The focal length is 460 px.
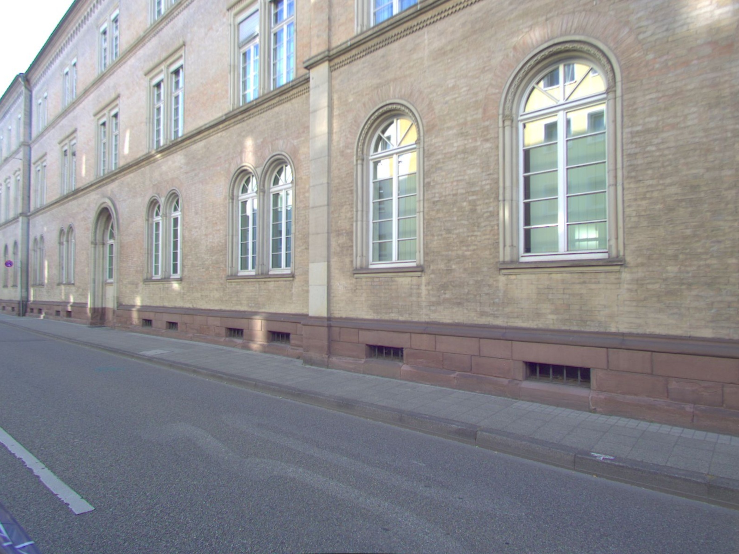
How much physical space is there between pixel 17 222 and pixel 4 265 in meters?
3.18

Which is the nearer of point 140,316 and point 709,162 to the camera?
point 709,162

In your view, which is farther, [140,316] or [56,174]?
[56,174]

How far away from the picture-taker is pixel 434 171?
7.32 m

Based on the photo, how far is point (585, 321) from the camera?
5.81 meters

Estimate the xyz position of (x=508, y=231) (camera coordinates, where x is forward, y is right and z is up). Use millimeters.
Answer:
(6467, 1923, 613)

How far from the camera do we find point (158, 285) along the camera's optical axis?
47.9ft

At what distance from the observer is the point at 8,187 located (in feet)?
99.3

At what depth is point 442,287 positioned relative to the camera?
7148 mm

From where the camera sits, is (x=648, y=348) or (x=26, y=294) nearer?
(x=648, y=348)

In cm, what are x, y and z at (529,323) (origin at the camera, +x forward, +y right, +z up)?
(625, 213, -61)

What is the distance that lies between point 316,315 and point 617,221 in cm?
541

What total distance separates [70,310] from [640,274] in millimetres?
22859

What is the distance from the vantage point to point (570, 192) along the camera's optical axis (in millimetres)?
6216

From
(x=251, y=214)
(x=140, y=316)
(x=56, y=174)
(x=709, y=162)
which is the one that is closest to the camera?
(x=709, y=162)

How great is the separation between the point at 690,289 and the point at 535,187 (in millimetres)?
2549

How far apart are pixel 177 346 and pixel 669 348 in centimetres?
1112

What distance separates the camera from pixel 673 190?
5.21 metres

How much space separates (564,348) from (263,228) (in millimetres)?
7417

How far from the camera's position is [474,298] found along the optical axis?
6815 mm

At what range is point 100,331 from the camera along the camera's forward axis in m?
17.5

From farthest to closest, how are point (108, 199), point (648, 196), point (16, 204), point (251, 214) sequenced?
1. point (16, 204)
2. point (108, 199)
3. point (251, 214)
4. point (648, 196)

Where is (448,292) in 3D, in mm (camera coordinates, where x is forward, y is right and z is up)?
(7065, 1200, -226)
